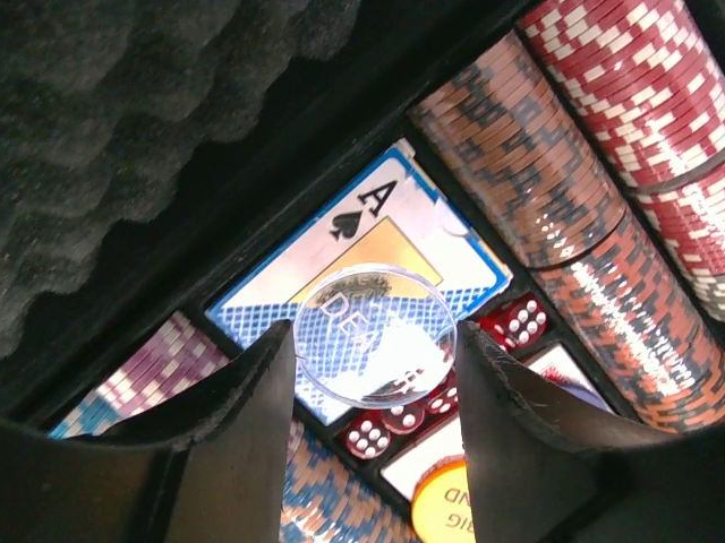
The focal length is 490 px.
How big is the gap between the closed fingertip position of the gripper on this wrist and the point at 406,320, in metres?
0.020

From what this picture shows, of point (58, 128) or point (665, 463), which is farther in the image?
point (58, 128)

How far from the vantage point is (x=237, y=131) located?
0.140 meters

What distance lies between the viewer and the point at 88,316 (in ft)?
0.525

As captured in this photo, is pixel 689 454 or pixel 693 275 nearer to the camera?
pixel 689 454

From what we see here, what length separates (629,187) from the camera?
16.3cm

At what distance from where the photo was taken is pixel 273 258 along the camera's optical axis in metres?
0.169

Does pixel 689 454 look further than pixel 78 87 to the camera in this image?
No

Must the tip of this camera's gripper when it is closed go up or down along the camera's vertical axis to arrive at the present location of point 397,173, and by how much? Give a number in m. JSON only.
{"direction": "up", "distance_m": 0.050}

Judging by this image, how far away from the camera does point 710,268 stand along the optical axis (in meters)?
0.161

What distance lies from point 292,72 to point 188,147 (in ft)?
0.117

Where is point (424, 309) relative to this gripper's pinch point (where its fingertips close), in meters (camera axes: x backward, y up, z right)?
(-0.015, 0.005, 0.016)

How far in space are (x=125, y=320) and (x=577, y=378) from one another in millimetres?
168

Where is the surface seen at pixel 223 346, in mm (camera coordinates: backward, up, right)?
(-180, -28, -51)

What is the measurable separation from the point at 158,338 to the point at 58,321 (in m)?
0.031

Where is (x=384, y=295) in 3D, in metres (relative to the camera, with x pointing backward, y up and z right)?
(-0.161, -0.008, 0.007)

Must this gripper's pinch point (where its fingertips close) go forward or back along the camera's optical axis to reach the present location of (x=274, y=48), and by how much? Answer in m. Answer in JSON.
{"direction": "back", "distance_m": 0.031}

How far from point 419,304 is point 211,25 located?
0.337 feet

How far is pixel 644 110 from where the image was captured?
0.460 feet

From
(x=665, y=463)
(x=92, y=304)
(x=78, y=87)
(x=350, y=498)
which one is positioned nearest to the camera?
(x=665, y=463)

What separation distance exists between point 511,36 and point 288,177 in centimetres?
7.7

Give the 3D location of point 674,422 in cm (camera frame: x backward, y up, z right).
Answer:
(-17.6, -5.7, 11.7)

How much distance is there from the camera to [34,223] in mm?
121

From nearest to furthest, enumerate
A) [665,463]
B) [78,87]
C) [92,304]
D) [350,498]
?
[665,463], [78,87], [92,304], [350,498]

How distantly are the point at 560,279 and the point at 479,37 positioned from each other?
0.080 meters

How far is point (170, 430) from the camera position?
0.072 metres

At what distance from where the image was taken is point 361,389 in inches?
6.96
